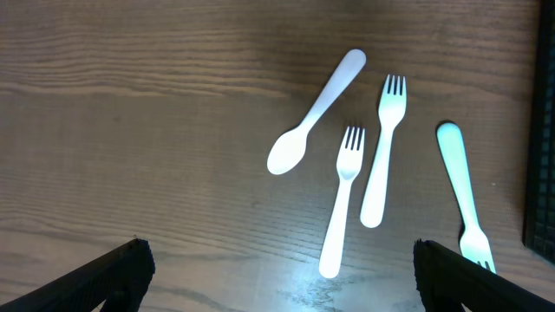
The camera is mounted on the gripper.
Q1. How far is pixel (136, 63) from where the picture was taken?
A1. About 352mm.

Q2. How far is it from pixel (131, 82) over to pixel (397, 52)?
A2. About 317mm.

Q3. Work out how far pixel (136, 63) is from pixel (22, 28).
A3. About 189mm.

